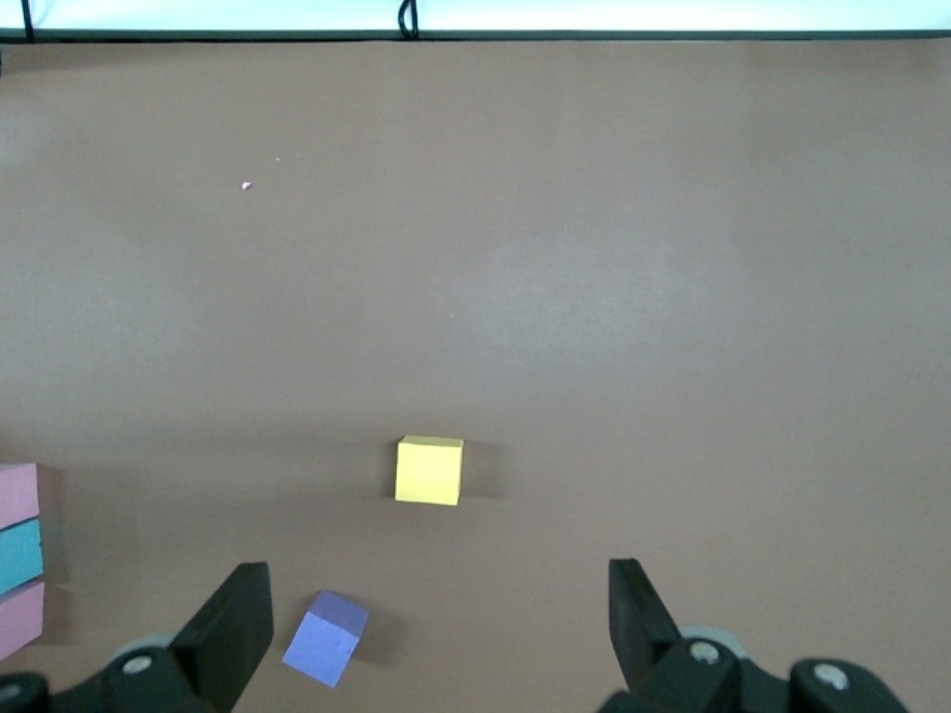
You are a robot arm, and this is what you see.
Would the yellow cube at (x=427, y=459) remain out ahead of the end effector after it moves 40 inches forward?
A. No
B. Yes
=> A. No
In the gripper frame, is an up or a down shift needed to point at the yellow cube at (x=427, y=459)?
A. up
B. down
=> B. down
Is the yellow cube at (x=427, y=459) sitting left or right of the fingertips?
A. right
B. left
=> B. left
